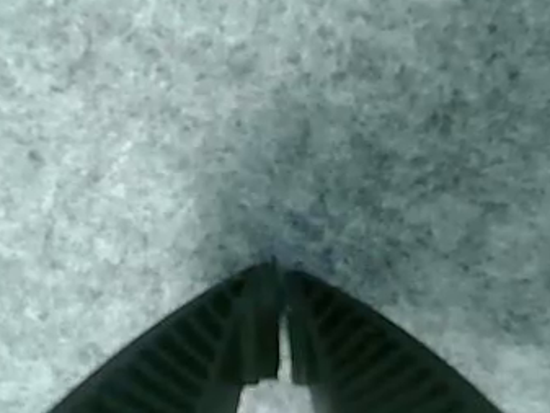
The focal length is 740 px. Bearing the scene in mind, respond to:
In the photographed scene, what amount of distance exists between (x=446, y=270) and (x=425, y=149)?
0.067 feet

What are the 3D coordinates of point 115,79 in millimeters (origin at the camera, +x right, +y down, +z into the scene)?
(-23, -18, 104)

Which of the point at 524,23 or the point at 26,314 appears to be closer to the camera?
the point at 524,23

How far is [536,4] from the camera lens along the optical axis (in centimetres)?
9.7

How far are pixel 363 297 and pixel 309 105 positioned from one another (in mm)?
33

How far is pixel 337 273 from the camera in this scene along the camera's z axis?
0.116 m

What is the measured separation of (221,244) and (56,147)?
28 mm

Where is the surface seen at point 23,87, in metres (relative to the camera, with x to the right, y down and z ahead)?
(-0.036, -0.017, 0.106)

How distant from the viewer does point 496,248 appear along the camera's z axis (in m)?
0.112

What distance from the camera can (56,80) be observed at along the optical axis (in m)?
0.105

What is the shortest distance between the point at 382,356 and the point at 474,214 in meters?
0.026

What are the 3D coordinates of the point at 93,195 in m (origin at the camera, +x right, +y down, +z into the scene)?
(-0.027, -0.002, 0.112)

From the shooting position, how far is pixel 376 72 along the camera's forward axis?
10.2 centimetres

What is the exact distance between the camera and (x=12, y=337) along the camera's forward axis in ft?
0.403

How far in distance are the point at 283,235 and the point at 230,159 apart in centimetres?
1.5

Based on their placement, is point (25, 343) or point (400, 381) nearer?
point (400, 381)

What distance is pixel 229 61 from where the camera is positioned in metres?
0.103

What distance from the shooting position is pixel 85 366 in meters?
0.125

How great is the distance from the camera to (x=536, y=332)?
0.385 ft

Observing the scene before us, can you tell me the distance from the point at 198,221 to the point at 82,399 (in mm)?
30

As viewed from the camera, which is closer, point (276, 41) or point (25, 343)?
point (276, 41)
